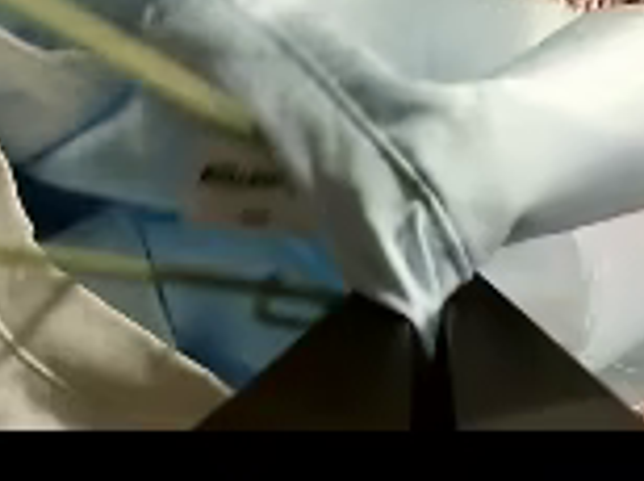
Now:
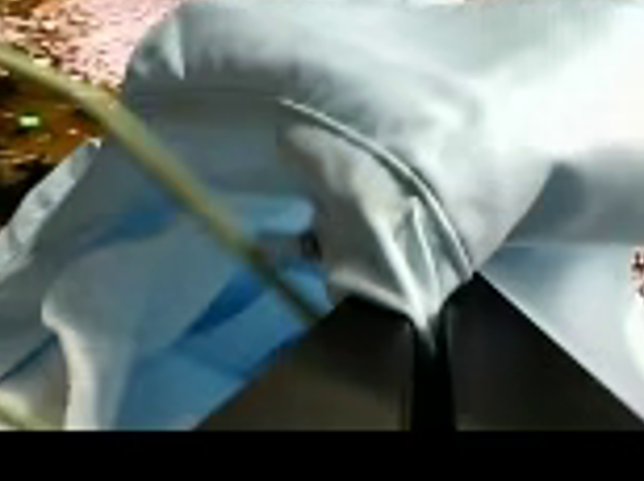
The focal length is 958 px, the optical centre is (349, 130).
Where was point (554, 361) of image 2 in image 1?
on the gripper
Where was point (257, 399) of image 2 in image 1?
on the gripper
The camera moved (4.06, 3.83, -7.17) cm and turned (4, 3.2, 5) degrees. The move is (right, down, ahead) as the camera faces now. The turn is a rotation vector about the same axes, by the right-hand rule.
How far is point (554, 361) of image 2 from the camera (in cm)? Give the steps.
Match in image 1: it moves with the camera, so can't triangulate
Depth ≈ 11.8 cm
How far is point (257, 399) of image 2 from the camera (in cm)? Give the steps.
Match in image 1: it moves with the camera, so can't triangulate
Depth ≈ 10.8 cm
